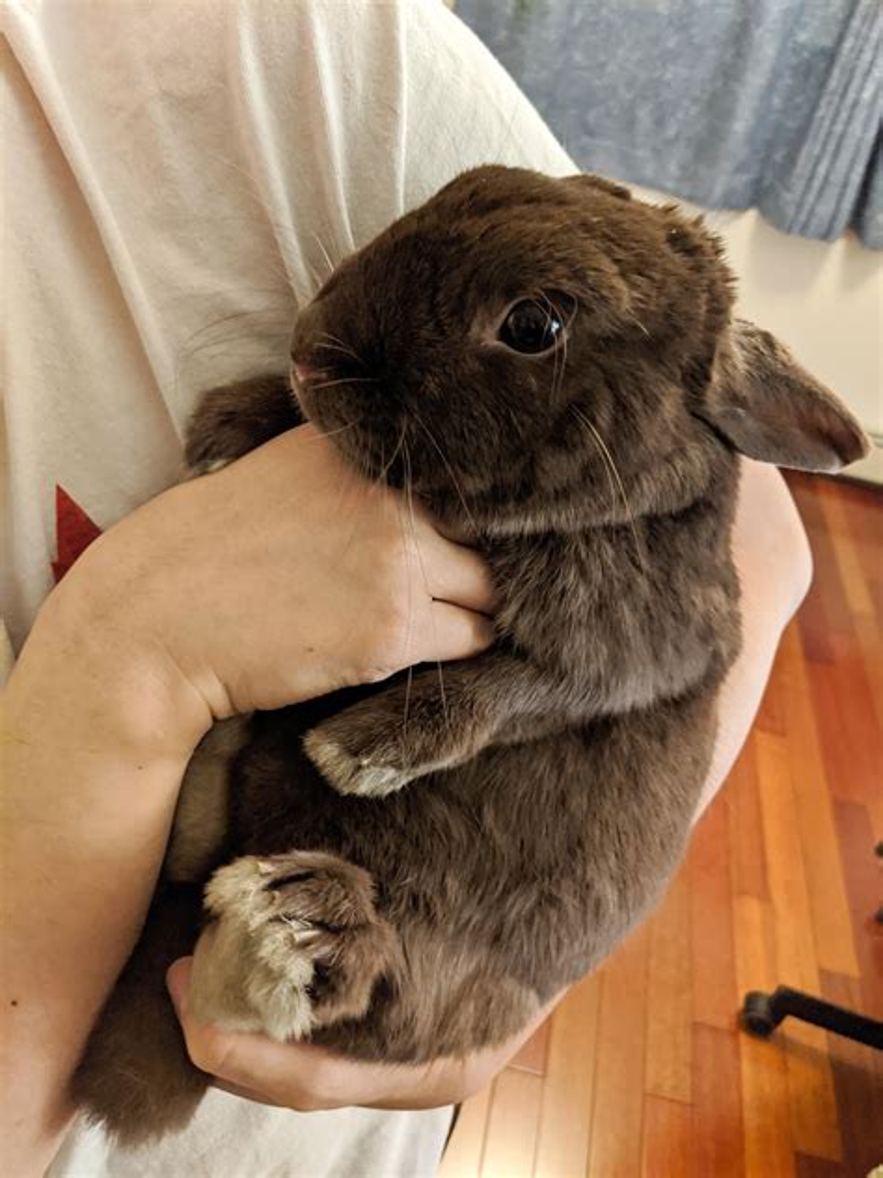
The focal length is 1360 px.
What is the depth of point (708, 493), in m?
0.395
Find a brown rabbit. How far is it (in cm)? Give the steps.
Position in the image: (574, 683)
Endpoints: (164, 1130), (656, 213)
Size in pixels = √((656 − 164)² + (1130 − 213)²) = 1041 px
Physical size ≈ 29.0 cm
Depth = focal length × physical size / size in pixels = 1360 × 29.0 / 1041 = 37.9 cm
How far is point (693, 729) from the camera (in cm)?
41.4
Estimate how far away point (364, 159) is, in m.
0.396
